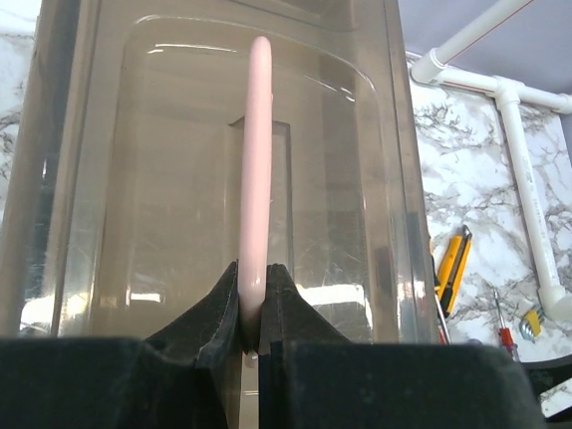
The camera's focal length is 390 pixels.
1. Estimate the camera's range to the surface at (310, 334). I need it in centimeters. Tell me briefly.
8.1 cm or so.
2. how far between the surface at (492, 253) and the surface at (472, 317)
I need it in centimeters. Tell me briefly.
It's about 10.8 cm.
3. How far into the scene is the surface at (504, 189), counting from the camera, in centimeters? Tell me briefly.
Around 62.5 cm.
4. The surface at (472, 317) is how far from the camera, in centimeters? Tell me briefly.
Estimated at 52.2 cm.
5. Find which of the surface at (560, 141) and the surface at (492, 253) lies farther from the camera. Tell me briefly.
The surface at (560, 141) is deeper.
6. Give me the range from the camera to the surface at (13, 330). I need it in centimeters. Tell me briefly.
15.0 cm from the camera.
